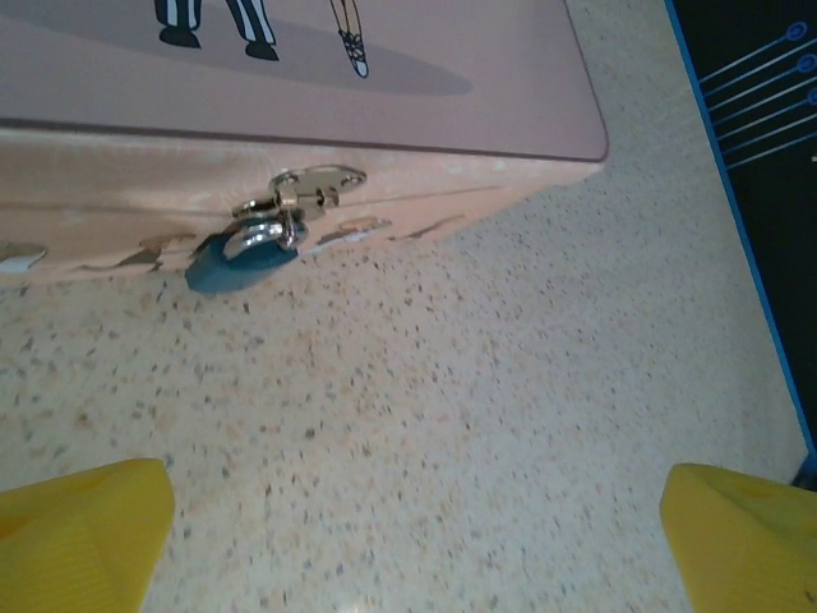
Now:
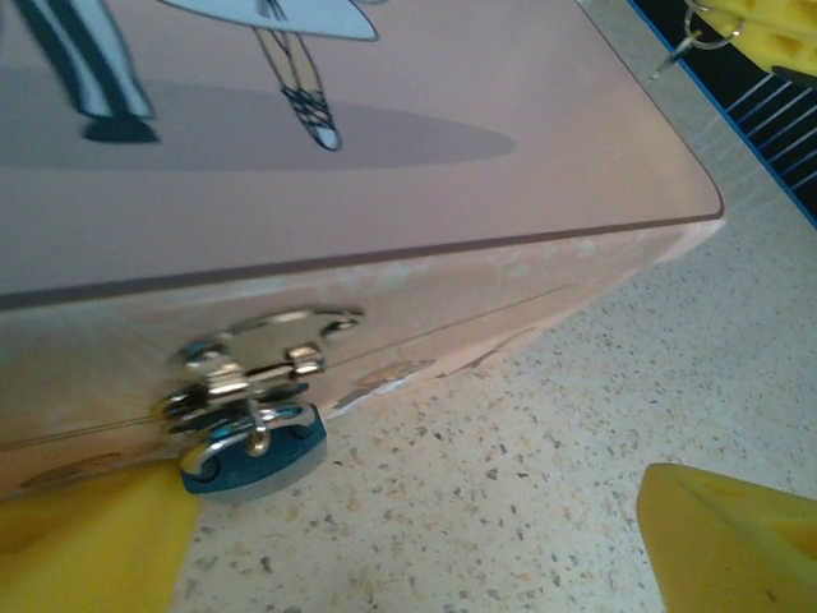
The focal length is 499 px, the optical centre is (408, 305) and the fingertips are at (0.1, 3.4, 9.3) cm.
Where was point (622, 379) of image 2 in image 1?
[522, 270]
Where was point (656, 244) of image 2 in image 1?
[550, 172]
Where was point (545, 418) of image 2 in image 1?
[456, 278]
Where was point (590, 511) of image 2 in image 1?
[470, 346]
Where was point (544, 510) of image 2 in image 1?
[438, 336]
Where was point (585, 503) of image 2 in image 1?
[468, 340]
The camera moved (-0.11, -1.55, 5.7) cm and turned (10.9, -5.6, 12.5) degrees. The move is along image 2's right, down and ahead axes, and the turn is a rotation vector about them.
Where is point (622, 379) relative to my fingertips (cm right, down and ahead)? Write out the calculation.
Same point in image 1: (522, 270)
Lens distortion: small
Corrected for the turn = (522, 270) rotated by (-10.9, 5.6, -12.5) degrees = (574, 335)
Disparity in x = 574 - 622 = -48 px
Pixels from centre = 574 - 408 = 166 px
Depth = (focal length * move right - pixels from centre * move ahead) / disparity = (499 * (-0.11) - 166 * 5.7) / (-48) = (-54.89 - 946.2) / (-48) = -1001.09 / (-48) = 20.9 cm
Right of the camera = (x - centre x) * depth / focal length = (622 - 408) * 20.9 / 499 = 9.0 cm
Down from the camera = (y - centre y) * depth / focal length = (379 - 305) * 20.9 / 499 = 3.1 cm
From the fingertips = (right, down, depth) - fingertips = (9.0, 3.1, 20.9) - (0.1, 3.4, 9.3) = (8.9, -0.3, 11.6) cm
Would the fingertips close on that exact spot? no
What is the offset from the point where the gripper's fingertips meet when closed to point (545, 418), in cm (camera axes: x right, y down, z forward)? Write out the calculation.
Same point in image 1: (456, 278)
Lens distortion: small
Corrected for the turn = (456, 278) rotated by (-10.9, 5.6, -12.5) degrees = (509, 358)
Disparity in y = 358 - 418 = -60 px
Pixels from centre = 358 - 305 = 53 px
Depth = (focal length * move down - pixels from centre * move ahead) / disparity = (499 * (-1.55) - 53 * 5.7) / (-60) = (-773.45 - 302.1) / (-60) = -1075.55 / (-60) = 17.9 cm
Right of the camera = (x - centre x) * depth / focal length = (545 - 408) * 17.9 / 499 = 4.9 cm
Down from the camera = (y - centre y) * depth / focal length = (418 - 305) * 17.9 / 499 = 4.1 cm
From the fingertips = (right, down, depth) - fingertips = (4.9, 4.1, 17.9) - (0.1, 3.4, 9.3) = (4.8, 0.7, 8.6) cm
Would the fingertips close on that exact spot? no
